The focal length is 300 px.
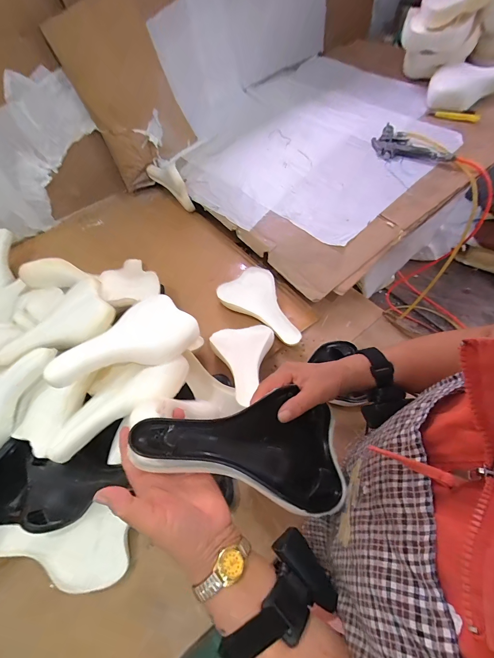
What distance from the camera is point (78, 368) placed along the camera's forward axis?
455mm

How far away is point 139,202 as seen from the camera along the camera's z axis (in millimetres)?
1041

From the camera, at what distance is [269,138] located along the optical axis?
1.008m

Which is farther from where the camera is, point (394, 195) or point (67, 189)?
point (67, 189)

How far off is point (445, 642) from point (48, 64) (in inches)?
49.07

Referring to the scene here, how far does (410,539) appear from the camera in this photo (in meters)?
0.206

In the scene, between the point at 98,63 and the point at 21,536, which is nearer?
the point at 21,536

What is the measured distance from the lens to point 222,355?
1.970 ft

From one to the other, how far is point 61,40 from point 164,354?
119.8 cm

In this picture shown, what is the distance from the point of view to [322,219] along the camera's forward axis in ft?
2.563

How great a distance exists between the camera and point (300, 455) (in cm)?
33.8

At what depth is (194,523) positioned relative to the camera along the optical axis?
265mm

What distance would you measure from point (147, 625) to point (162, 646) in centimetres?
3.6

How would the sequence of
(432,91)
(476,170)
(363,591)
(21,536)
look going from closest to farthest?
(363,591)
(21,536)
(476,170)
(432,91)

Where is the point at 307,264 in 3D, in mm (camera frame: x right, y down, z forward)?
(149, -158, 726)

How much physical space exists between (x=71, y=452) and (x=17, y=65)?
974mm

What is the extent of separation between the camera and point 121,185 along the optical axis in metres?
1.053

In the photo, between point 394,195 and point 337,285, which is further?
point 394,195

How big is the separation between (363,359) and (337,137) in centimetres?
81.9

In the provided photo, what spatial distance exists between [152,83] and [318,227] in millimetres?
791

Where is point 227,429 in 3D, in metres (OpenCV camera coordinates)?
(-0.021, 0.110, 0.324)

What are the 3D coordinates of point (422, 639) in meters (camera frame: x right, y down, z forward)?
(0.103, 0.183, 0.174)

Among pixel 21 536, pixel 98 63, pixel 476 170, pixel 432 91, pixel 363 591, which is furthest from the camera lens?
pixel 98 63
